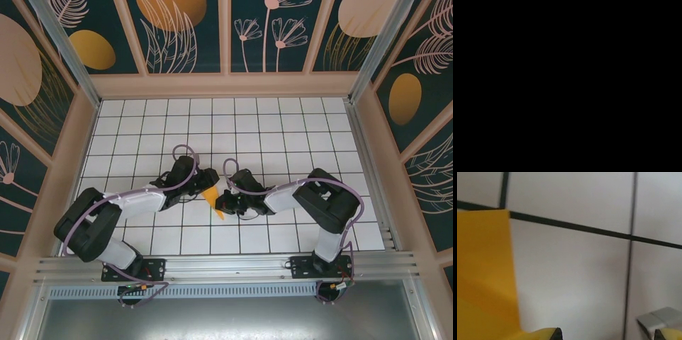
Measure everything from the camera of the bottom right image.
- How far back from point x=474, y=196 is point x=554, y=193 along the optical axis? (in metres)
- Estimated 0.026 m.
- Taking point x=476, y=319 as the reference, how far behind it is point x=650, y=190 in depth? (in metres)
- Roughly 0.077 m.
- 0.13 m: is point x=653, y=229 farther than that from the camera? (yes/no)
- yes
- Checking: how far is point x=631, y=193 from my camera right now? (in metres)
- Its depth is about 0.196 m.
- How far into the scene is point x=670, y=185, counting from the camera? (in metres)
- Around 0.228 m.
